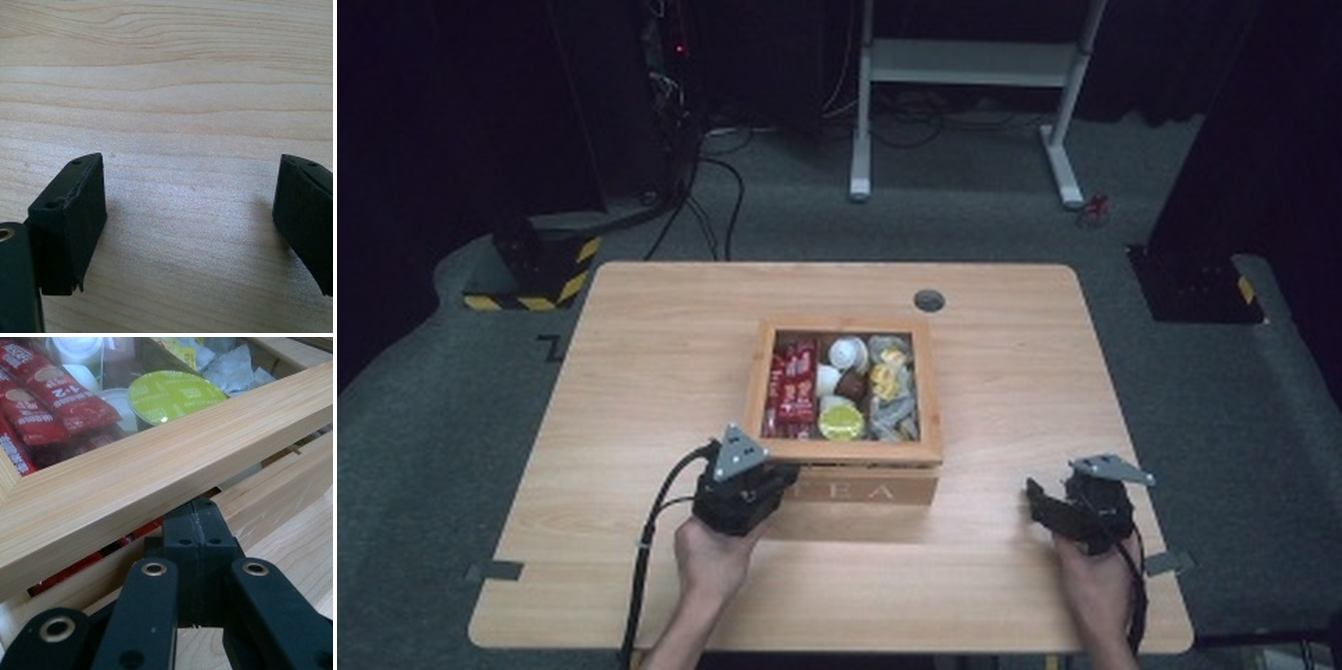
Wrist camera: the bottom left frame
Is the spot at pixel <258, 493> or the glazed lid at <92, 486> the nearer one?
That's the glazed lid at <92, 486>.

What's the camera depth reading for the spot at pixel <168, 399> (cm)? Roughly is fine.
The depth is 15 cm.

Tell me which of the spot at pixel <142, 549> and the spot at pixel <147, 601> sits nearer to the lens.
The spot at pixel <147, 601> is closest.

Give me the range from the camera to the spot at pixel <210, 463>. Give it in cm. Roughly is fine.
Roughly 9 cm.

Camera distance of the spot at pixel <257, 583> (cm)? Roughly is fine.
Its depth is about 7 cm.

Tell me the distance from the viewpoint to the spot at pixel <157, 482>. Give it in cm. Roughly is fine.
That's 8 cm.

